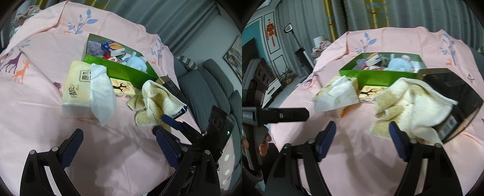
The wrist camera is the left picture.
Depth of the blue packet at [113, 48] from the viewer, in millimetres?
247 mm.
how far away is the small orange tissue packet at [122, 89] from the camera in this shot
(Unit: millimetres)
250 mm.
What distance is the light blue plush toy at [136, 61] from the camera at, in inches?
11.5 in.
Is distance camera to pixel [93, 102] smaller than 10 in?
Yes.
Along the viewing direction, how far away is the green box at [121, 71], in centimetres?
24.9 cm.
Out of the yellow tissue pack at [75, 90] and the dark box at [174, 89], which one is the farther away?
The dark box.
